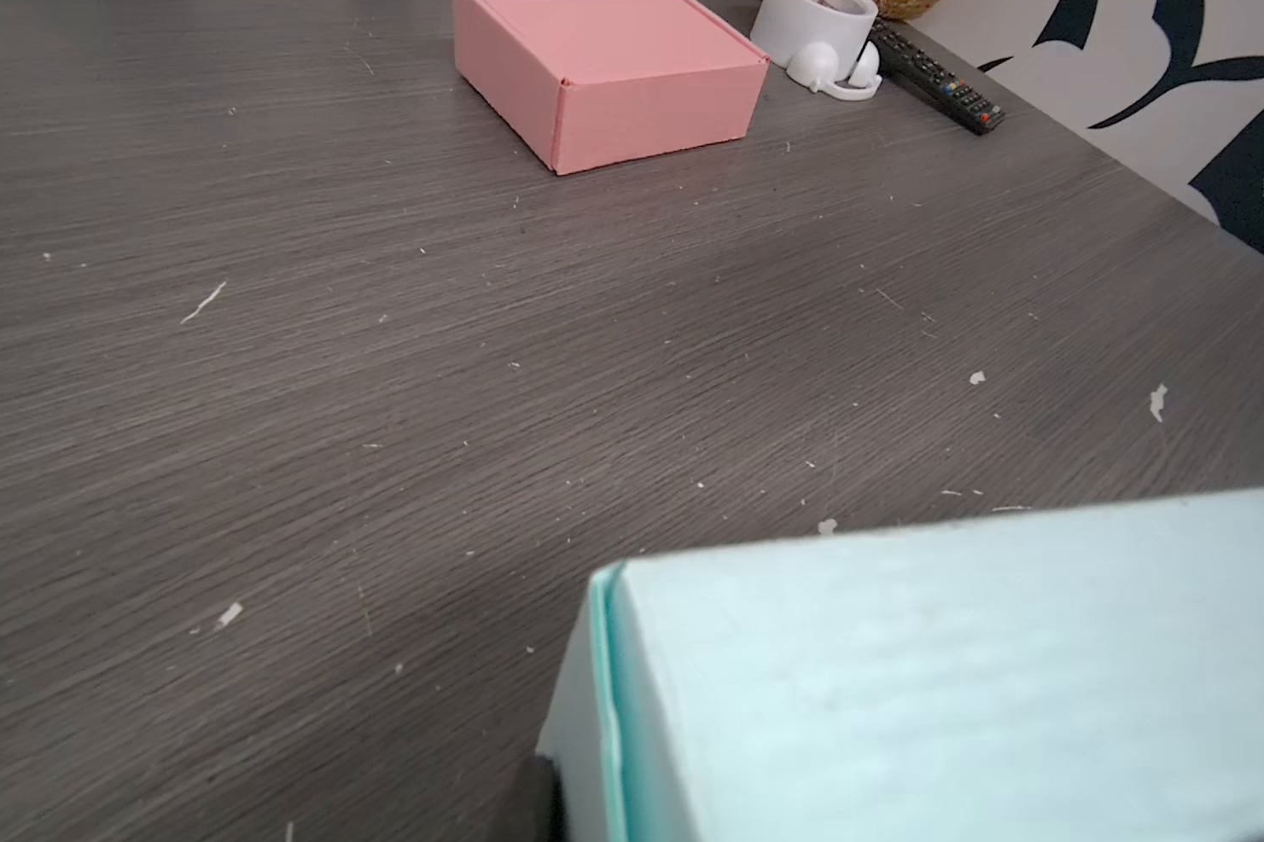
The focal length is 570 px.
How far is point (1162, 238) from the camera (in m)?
0.431
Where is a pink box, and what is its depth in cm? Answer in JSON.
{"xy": [614, 72], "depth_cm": 28.4}
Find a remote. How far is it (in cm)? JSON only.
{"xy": [905, 58], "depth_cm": 47.9}
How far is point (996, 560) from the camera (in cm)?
6.6
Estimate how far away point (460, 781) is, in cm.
14.3
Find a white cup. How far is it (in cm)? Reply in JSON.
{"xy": [813, 23], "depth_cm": 42.8}
